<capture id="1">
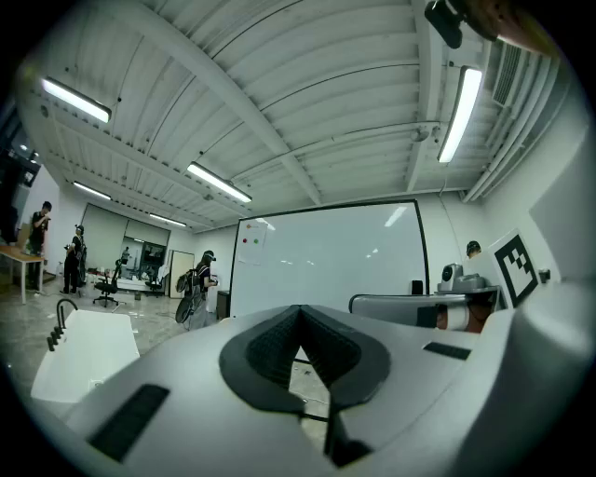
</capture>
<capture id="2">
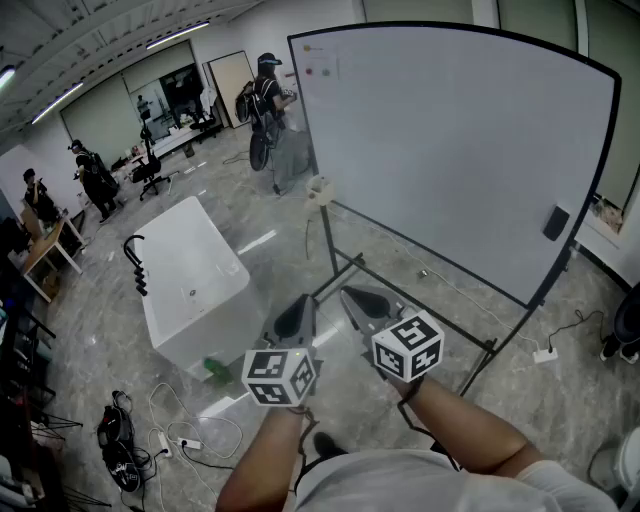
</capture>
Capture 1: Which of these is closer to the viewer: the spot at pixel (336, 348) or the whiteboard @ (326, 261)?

spot at pixel (336, 348)

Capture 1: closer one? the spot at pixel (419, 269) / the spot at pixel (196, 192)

spot at pixel (419, 269)

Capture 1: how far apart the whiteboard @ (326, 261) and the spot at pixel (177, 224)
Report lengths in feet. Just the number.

16.1

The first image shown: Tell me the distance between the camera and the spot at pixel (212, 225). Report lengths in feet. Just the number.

14.4

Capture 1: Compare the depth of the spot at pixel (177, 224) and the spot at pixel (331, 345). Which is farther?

spot at pixel (177, 224)

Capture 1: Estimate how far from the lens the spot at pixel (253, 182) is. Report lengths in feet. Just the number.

8.2

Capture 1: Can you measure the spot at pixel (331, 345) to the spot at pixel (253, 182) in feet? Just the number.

9.2

